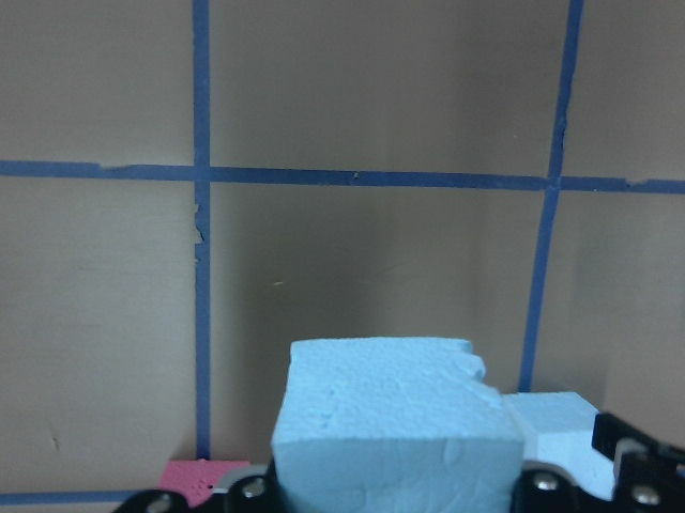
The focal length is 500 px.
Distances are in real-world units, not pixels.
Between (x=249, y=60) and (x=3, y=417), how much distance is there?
297mm

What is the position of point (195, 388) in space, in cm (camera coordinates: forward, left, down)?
(35.4, 10.7, 9.3)

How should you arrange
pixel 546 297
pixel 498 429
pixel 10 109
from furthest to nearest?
pixel 546 297 > pixel 10 109 > pixel 498 429

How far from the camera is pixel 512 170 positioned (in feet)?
1.13

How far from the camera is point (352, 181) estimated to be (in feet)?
1.10

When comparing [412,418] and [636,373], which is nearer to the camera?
[412,418]

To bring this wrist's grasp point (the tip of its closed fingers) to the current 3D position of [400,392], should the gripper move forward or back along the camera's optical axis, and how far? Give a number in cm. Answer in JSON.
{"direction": "back", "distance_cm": 2.8}

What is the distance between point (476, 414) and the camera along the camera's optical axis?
121mm

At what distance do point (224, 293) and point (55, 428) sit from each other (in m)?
0.15

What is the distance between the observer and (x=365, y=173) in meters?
0.33

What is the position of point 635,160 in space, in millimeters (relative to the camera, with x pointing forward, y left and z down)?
(352, -206, -70)

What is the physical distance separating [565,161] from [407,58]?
132 mm

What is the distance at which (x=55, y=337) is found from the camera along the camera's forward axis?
33.6cm

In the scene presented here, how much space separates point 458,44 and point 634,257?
0.663ft

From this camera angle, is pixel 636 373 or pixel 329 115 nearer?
pixel 329 115

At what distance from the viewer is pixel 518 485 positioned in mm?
114

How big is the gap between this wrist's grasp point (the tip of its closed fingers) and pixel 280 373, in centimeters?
20.8

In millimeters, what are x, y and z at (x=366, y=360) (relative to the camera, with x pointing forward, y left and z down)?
(150, -6, 31)

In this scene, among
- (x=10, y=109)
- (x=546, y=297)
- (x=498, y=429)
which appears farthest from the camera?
(x=546, y=297)

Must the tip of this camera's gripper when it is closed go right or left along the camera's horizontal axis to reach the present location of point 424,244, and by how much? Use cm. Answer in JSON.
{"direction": "right", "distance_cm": 4.3}

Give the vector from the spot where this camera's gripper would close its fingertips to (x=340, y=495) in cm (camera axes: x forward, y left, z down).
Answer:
(-4.3, 1.3, -0.2)

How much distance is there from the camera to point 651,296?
1.232 feet

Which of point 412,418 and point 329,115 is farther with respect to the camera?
point 329,115

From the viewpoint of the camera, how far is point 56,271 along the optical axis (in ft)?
1.07

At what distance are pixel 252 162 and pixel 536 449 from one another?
10.40 inches

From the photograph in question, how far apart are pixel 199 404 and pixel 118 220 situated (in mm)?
141

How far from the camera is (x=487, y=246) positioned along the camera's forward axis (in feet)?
1.16
